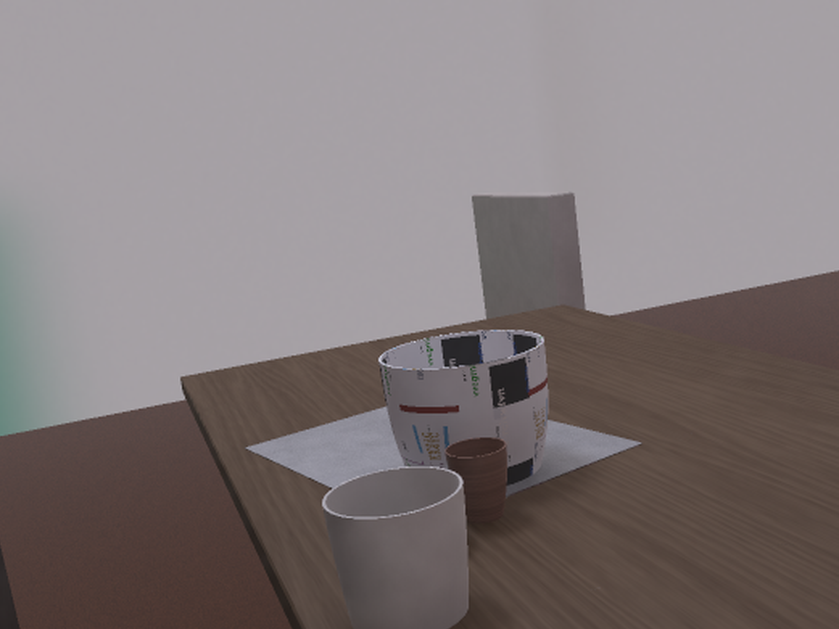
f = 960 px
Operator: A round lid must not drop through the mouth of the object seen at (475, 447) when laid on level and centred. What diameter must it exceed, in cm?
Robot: 5 cm
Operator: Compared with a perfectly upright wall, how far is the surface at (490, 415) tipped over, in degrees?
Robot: 4 degrees
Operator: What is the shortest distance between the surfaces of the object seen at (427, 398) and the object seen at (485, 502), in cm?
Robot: 2 cm
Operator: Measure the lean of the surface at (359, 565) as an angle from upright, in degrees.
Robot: 4 degrees
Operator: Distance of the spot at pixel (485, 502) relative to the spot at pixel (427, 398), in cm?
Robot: 11 cm
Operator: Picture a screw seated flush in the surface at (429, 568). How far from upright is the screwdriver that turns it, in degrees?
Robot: 86 degrees
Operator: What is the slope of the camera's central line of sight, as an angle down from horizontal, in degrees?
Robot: 9 degrees
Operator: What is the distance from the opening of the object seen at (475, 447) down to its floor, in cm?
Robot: 6 cm
